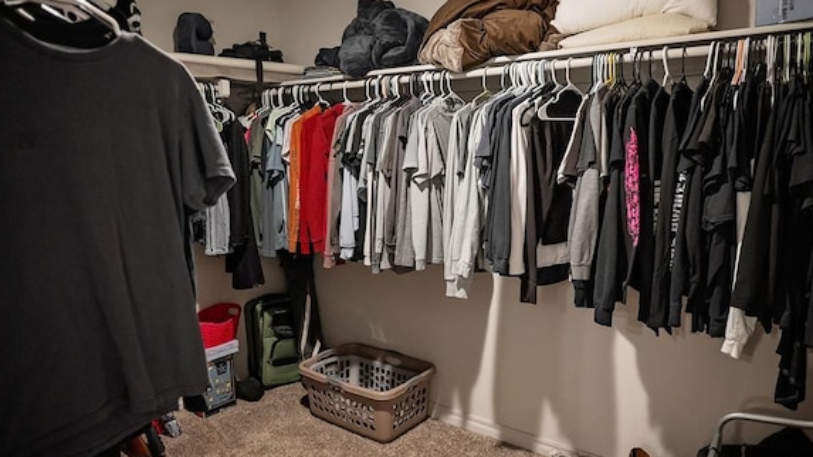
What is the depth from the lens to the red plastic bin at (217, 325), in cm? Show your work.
Opposite edges: (219, 302), (219, 345)
Physical size parallel to the image plane ≈ 24.1 cm
Apparent size = 345 − 302 = 43 px
Focal length ≈ 550 px
Distance from the camera = focal length × physical size / apparent size = 550 × 24.1 / 43 = 308.3 cm
